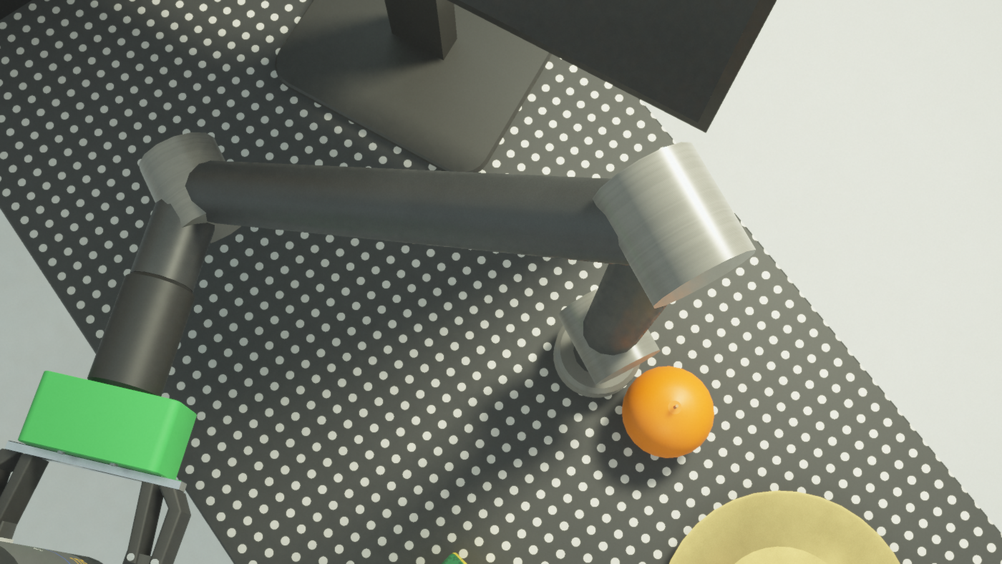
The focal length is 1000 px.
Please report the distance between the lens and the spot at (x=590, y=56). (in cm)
73.7
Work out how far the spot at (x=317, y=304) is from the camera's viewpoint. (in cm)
87.6
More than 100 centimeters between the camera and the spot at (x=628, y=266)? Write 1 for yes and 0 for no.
0
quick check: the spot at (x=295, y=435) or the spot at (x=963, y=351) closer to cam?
spot at (x=295, y=435)
